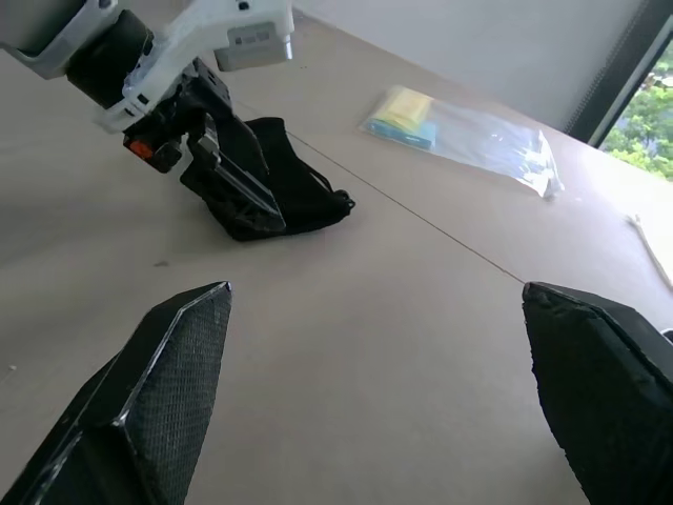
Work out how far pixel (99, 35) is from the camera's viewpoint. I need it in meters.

0.215

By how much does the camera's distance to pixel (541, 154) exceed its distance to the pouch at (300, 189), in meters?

0.191

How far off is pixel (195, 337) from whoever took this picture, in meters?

0.080

